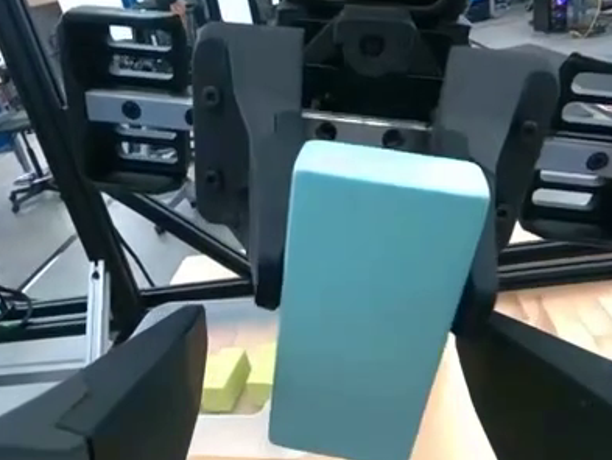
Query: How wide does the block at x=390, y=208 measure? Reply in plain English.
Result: It measures about 1.1 inches.
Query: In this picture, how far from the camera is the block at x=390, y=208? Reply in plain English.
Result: About 3.0 inches from the camera.
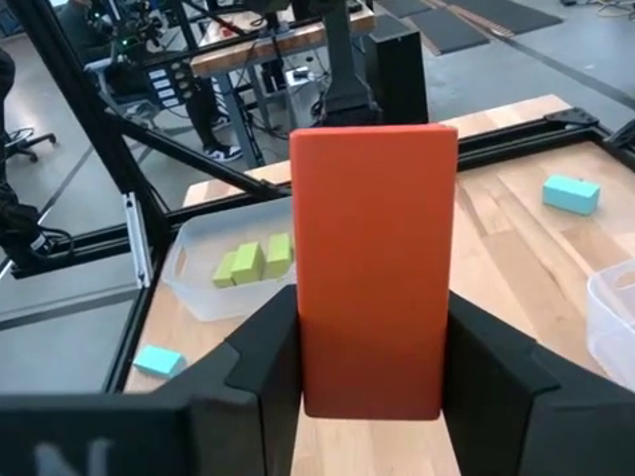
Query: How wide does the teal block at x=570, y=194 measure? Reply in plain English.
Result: It measures about 1.6 inches.
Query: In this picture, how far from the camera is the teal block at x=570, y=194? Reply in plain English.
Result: About 21.7 inches from the camera.
